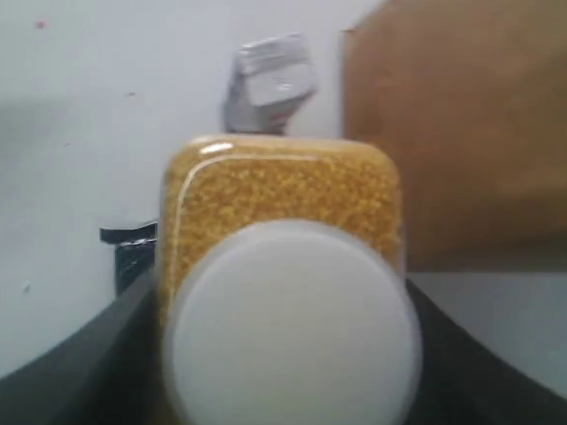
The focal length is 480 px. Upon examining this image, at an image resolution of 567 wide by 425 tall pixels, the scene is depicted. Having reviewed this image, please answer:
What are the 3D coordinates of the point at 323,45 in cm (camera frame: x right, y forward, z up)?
(3.6, 42.4, 14.9)

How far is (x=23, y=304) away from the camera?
345 millimetres

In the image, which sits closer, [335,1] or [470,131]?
[470,131]

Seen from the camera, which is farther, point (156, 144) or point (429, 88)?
point (156, 144)

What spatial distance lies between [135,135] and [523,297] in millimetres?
346

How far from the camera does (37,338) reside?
1.121ft

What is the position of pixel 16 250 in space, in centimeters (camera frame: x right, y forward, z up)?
(-19.2, 35.1, -2.7)

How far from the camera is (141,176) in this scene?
0.375 m

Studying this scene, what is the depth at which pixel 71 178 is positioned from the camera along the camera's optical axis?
1.203ft

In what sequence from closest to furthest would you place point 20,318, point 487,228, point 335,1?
point 487,228
point 20,318
point 335,1

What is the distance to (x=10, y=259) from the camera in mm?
349

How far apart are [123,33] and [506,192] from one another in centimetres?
32.8

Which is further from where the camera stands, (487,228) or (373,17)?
(373,17)

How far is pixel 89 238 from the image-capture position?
361 millimetres

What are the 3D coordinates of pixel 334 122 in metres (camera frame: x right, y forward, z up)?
(0.044, 0.413, 0.078)

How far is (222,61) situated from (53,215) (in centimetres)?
18.2

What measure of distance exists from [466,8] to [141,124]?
25.3cm

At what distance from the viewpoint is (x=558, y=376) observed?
0.399 metres

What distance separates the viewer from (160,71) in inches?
15.51

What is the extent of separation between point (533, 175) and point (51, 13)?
1.241 ft

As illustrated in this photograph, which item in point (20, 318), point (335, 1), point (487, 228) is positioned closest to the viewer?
point (487, 228)

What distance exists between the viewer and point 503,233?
0.211 metres

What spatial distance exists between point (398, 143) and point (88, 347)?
0.788 ft
